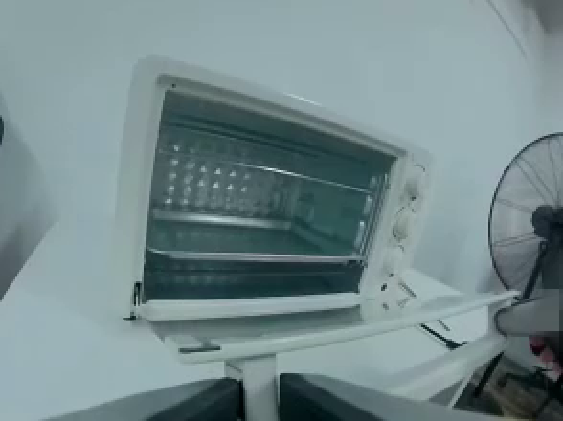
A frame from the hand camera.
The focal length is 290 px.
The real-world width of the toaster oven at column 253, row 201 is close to 24.9 centimeters.
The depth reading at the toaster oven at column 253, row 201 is 56.8 centimeters.
